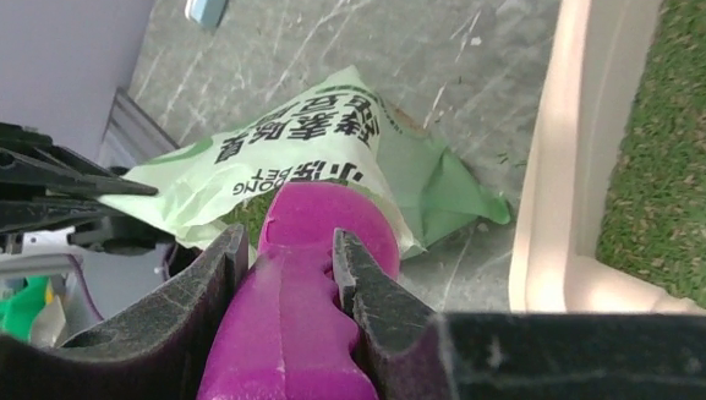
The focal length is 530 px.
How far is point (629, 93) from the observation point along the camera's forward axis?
0.329 metres

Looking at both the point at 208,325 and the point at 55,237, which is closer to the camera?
the point at 208,325

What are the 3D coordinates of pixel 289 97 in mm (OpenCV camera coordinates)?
(-67, -107, 542)

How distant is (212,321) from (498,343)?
0.231 feet

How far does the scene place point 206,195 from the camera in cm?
26.2

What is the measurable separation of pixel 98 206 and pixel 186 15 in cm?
40.5

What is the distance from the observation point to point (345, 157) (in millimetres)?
249

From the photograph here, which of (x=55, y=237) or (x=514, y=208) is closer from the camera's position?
(x=514, y=208)

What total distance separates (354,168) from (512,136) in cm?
18.8

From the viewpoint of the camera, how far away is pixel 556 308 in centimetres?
27.8

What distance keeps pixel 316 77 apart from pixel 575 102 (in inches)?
12.64

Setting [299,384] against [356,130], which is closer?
[299,384]

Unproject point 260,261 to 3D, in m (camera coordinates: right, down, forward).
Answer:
(-0.025, 0.016, 0.143)

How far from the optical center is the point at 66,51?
69.5 cm

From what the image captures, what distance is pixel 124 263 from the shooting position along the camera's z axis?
731 mm

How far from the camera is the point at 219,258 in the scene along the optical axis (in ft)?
0.376

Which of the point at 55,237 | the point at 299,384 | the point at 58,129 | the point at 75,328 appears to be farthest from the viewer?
the point at 75,328

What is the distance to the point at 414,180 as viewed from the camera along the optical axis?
367mm

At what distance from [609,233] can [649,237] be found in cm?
2.1

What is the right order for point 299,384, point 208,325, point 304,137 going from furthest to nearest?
1. point 304,137
2. point 208,325
3. point 299,384

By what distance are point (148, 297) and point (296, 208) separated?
0.086 meters

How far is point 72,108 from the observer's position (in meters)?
0.740

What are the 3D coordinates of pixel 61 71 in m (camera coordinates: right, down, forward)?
(-0.408, -0.180, 0.704)
